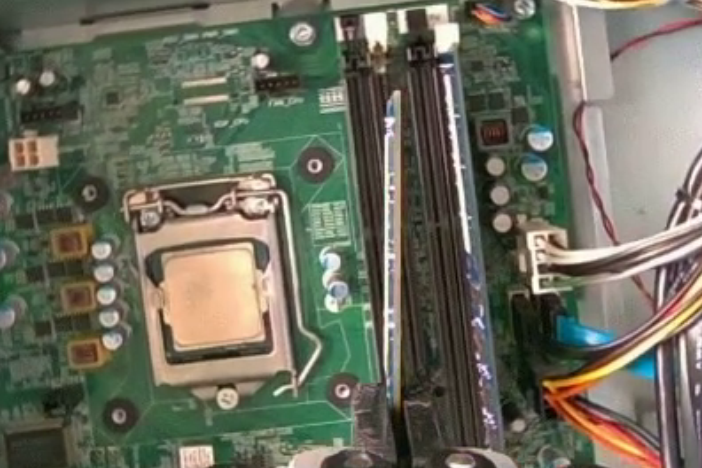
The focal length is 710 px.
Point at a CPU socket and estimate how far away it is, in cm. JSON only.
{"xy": [210, 238], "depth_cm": 22.8}
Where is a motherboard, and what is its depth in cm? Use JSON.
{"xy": [96, 256], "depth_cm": 22.5}
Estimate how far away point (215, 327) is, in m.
0.227
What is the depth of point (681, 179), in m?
0.246
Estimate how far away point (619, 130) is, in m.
0.245
